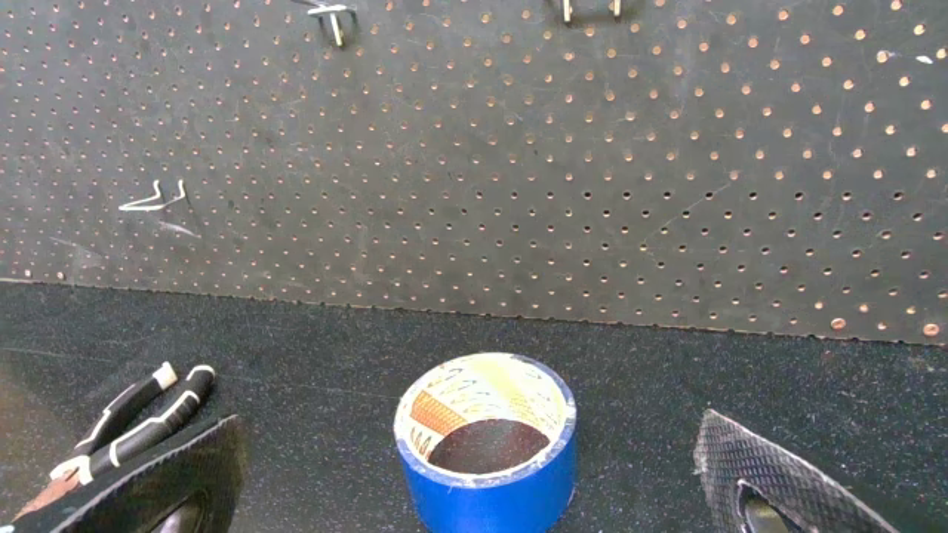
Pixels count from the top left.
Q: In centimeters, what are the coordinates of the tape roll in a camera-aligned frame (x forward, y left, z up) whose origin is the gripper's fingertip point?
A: (18.6, -0.4, -3.8)
